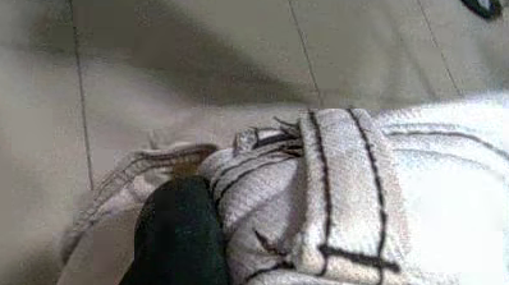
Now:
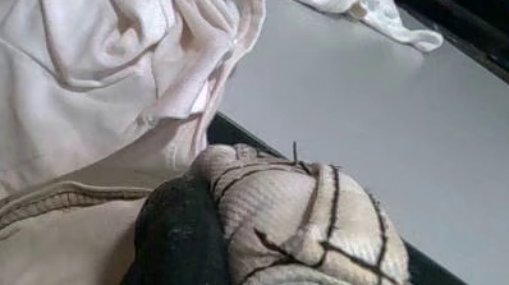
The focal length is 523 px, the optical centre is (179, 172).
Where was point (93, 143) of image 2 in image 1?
out of view
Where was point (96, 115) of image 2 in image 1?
out of view
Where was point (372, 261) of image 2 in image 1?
on the gripper
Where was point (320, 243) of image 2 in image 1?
on the gripper
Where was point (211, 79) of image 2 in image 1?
out of view
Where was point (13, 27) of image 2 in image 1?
out of view
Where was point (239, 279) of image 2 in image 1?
on the gripper
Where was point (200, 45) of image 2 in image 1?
out of view
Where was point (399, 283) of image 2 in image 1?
on the gripper
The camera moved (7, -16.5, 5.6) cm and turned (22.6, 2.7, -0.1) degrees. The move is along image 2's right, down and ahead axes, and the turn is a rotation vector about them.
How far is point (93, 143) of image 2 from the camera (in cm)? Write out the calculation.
In image 1: out of view, so can't triangulate
Depth ~ 21.8 cm
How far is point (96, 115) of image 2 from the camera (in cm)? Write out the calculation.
In image 1: out of view, so can't triangulate
Depth ~ 21.7 cm
